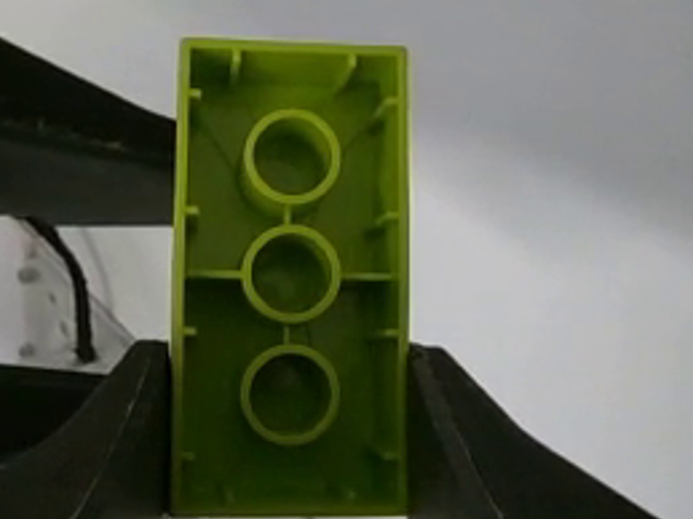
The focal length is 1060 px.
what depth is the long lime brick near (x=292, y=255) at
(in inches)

Maybe 5.6 in.

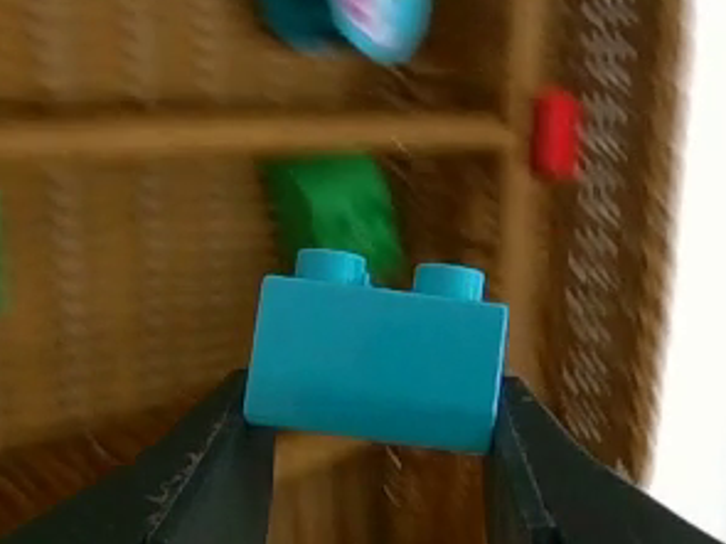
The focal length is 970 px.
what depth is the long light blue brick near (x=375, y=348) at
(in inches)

Maybe 4.8 in.

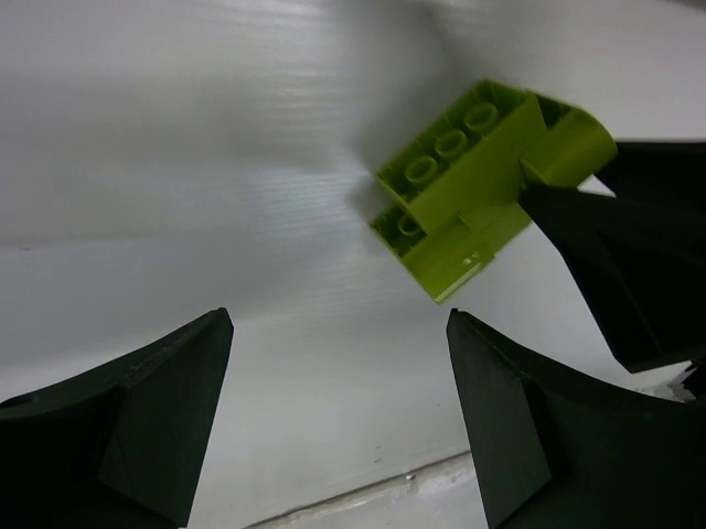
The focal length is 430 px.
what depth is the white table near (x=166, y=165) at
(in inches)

Maybe 6.1 in.

